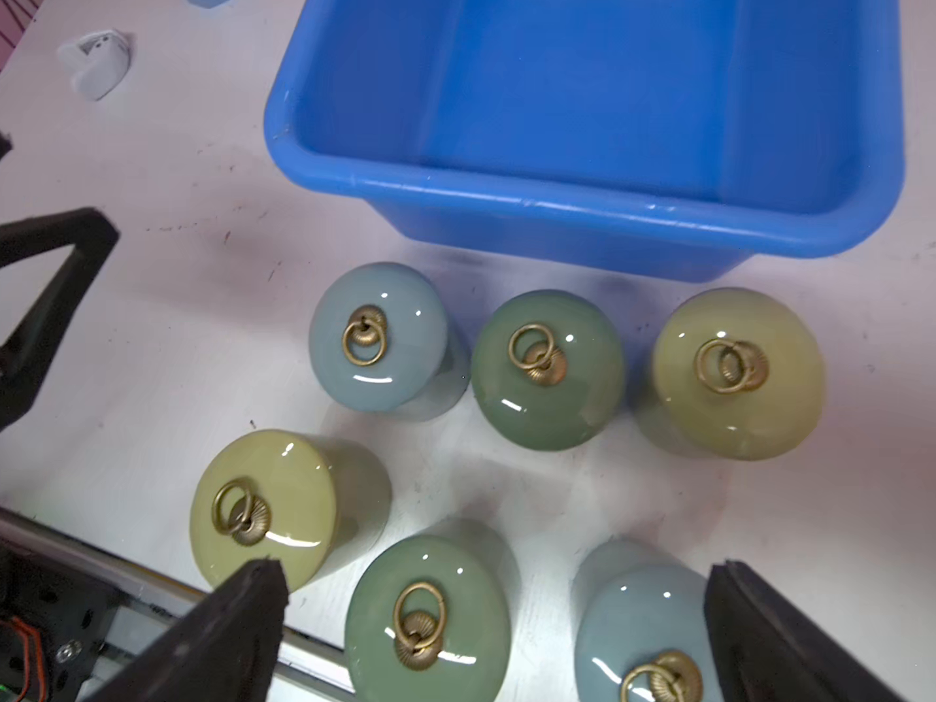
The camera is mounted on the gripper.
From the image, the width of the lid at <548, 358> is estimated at 3 inches.
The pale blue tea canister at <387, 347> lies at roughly 9 inches from the camera.
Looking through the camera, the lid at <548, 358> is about 9 inches away.
